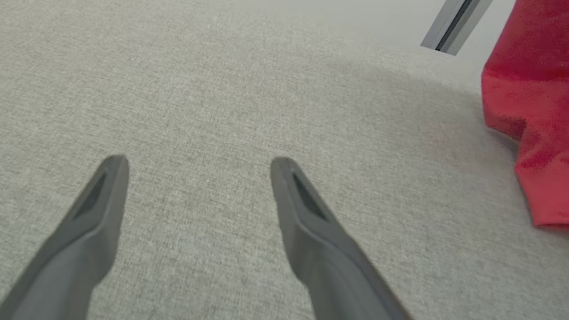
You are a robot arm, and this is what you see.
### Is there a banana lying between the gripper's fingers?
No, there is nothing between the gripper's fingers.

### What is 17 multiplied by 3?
51

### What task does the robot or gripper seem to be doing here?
Possibly handling or folding cloth

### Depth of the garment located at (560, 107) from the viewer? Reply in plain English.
Roughly 0.270 m.

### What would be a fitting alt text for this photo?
An open gray gripper above a light gray woven surface, with red fabric at the right edge.

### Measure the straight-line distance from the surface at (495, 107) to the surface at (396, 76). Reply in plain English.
About 0.076 m, straight-line.

